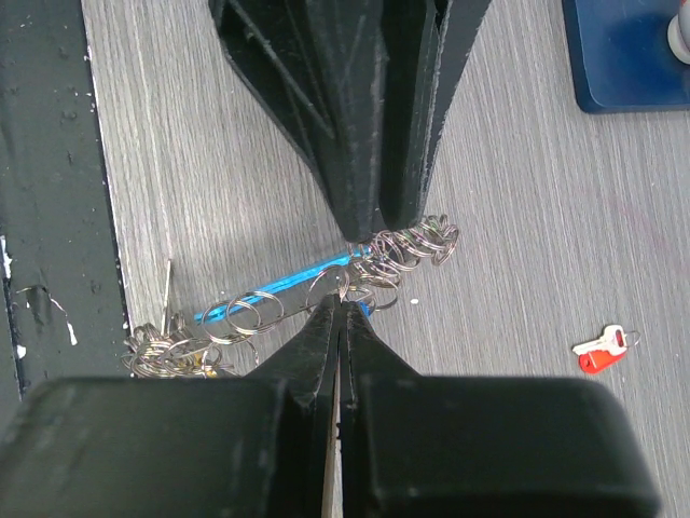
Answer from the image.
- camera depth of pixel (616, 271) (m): 0.36
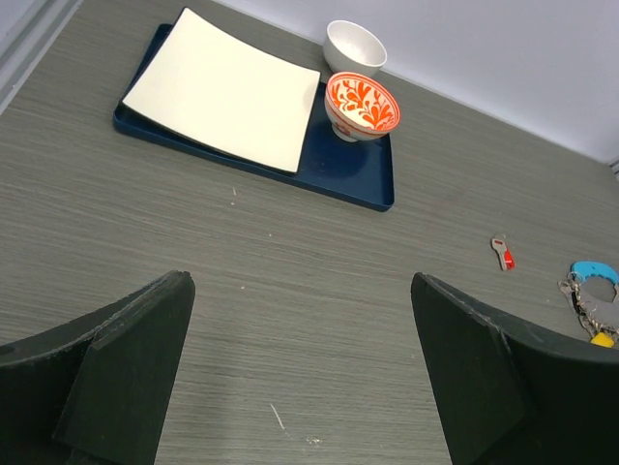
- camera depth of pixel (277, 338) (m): 0.37
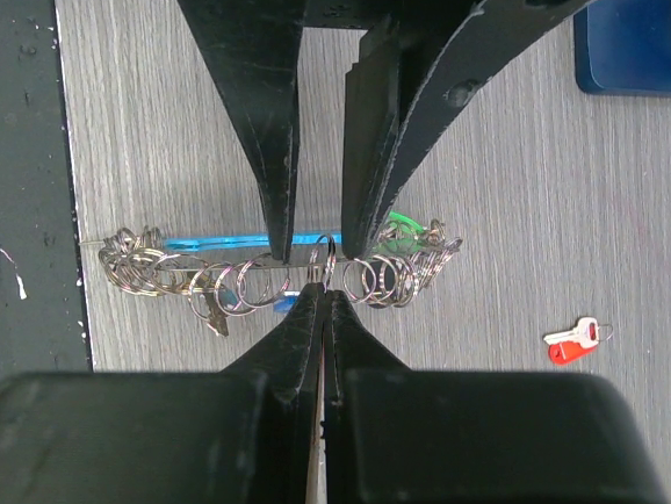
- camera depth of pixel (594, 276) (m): 0.37
